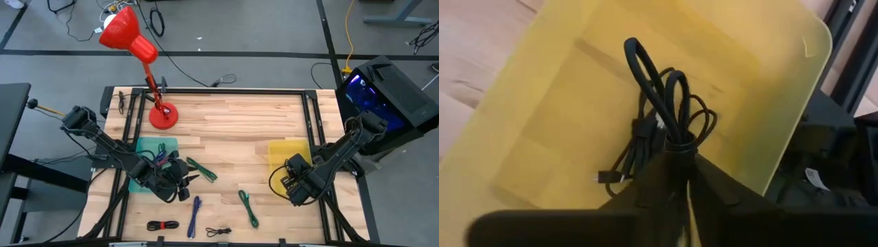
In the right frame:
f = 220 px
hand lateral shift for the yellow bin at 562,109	9.2 cm left
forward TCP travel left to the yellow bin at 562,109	8.9 cm
